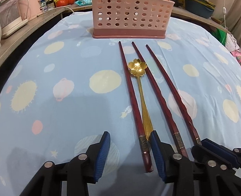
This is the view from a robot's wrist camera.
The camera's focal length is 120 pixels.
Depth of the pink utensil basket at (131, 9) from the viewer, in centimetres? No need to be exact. 20 cm
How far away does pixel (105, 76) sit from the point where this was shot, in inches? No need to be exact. 7 in
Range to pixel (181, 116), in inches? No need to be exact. 5 in
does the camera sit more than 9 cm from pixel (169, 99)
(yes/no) yes
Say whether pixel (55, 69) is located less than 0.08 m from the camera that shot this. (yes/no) no
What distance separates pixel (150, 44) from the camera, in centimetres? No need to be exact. 24 cm
